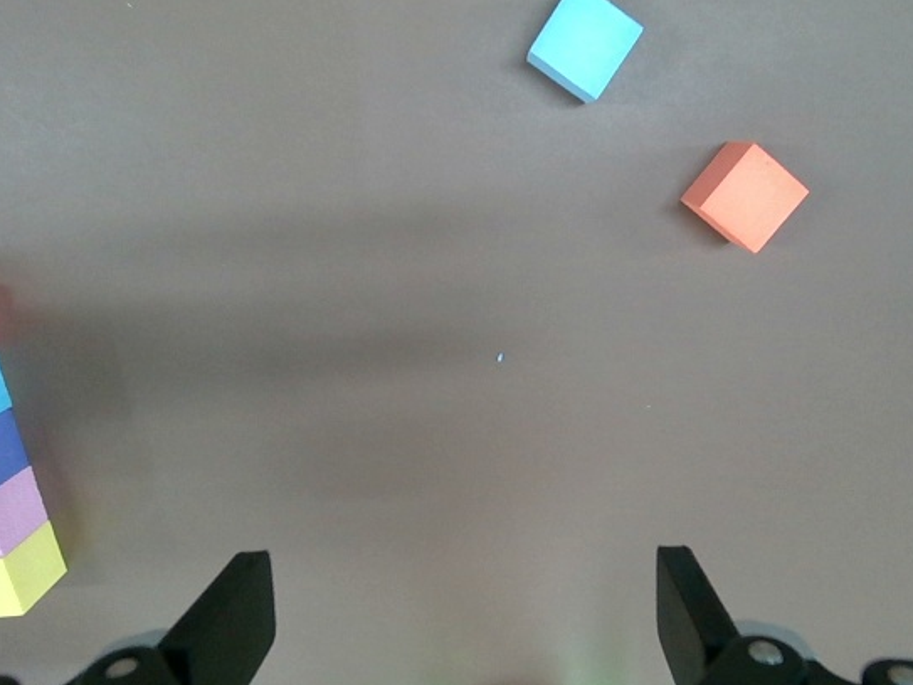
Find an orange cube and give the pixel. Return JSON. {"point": [745, 194]}
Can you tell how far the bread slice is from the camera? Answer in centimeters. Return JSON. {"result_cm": null}
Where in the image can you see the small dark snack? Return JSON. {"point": null}
